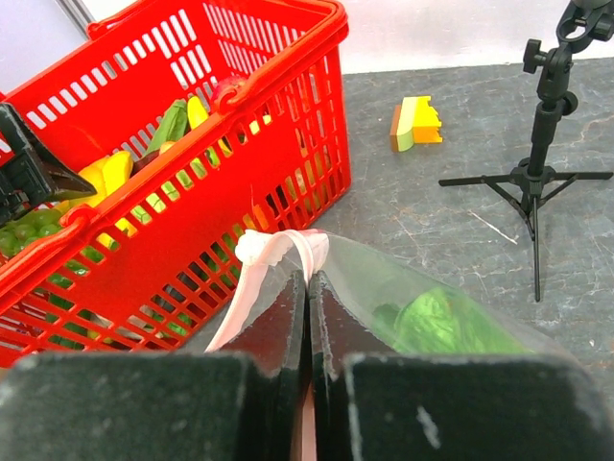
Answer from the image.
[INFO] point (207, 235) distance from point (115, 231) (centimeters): 10
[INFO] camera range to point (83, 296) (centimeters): 35
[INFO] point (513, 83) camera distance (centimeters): 60
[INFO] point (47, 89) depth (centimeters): 51
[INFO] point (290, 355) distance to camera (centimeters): 8
